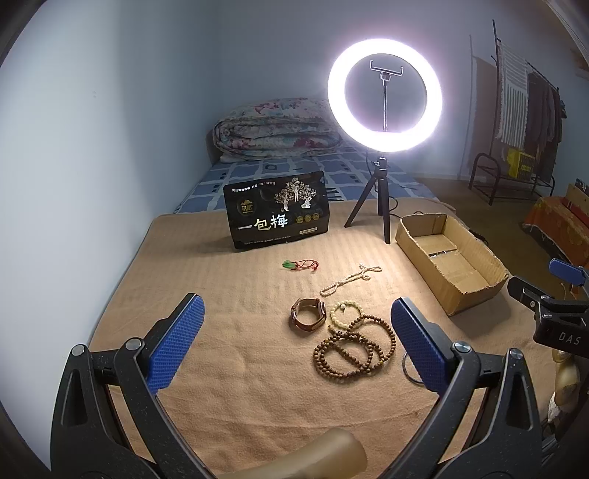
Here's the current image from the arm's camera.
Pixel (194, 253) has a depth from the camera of 510 millimetres.
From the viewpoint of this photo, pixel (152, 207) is 612 millimetres away.
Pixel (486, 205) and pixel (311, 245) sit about 1791 millimetres from each other.
